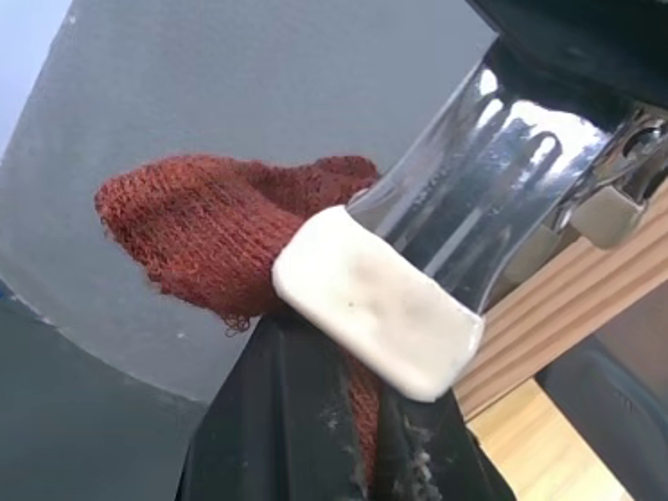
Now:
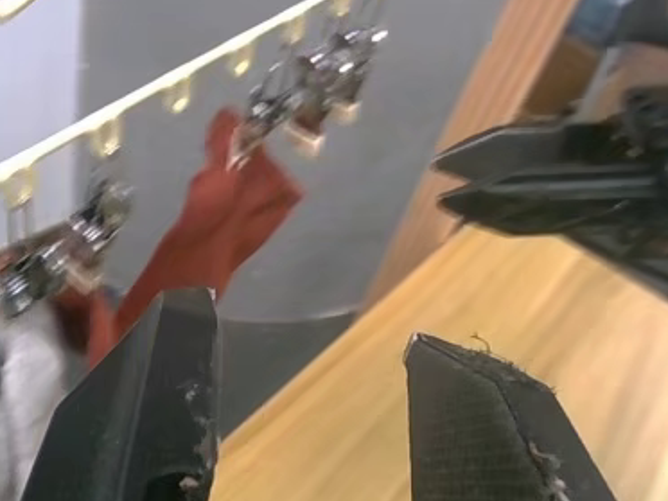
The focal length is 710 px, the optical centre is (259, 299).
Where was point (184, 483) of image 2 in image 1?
on the gripper
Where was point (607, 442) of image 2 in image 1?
out of view
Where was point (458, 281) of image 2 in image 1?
hidden
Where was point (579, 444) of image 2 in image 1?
on the gripper
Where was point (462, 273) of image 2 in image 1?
hidden
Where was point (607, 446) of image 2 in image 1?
out of view
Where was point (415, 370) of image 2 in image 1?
on the gripper
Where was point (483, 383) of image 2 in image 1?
on the gripper
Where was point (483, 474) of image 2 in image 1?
on the gripper
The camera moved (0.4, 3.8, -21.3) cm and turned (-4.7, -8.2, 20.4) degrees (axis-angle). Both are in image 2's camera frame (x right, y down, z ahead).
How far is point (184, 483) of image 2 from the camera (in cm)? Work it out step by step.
In image 1: it moves with the camera, so can't triangulate
Estimated depth ~ 6.5 cm
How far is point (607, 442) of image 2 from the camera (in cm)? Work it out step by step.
In image 1: out of view, so can't triangulate
Estimated depth ~ 45.8 cm
